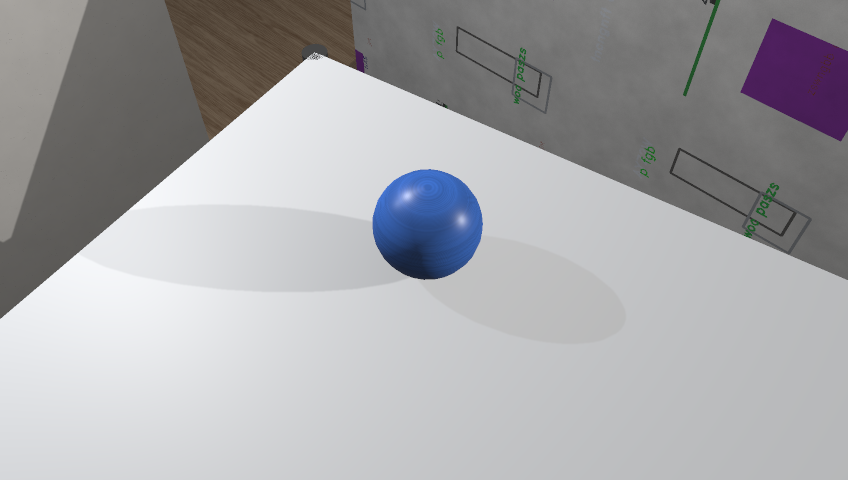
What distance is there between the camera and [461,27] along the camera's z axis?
93.3 centimetres

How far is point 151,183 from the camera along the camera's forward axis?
51.32 inches

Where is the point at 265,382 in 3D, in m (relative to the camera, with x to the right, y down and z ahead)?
(-0.054, 0.048, 0.248)

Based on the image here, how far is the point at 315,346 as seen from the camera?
0.257m

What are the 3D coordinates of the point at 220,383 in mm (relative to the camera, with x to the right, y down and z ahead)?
(-69, 49, 248)

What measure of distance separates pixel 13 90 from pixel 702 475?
1.067 metres

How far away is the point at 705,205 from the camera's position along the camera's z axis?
0.822 metres

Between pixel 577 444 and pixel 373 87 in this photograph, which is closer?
pixel 577 444

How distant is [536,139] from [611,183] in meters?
0.668

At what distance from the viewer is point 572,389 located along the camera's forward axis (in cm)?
24.6

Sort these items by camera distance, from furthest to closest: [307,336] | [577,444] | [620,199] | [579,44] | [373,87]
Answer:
[579,44]
[373,87]
[620,199]
[307,336]
[577,444]

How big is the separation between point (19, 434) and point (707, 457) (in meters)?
0.221

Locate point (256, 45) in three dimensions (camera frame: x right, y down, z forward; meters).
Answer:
(-0.563, -0.653, 2.459)

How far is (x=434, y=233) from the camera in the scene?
9.66 inches

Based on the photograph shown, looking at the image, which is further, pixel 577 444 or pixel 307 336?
pixel 307 336

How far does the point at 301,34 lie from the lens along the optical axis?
2496mm

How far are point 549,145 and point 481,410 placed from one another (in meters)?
0.743

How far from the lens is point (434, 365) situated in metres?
0.252

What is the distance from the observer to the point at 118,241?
28.6cm

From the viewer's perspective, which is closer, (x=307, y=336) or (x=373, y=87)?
(x=307, y=336)

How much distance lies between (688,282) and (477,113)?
0.766 metres

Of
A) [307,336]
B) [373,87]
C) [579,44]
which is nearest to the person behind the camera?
[307,336]
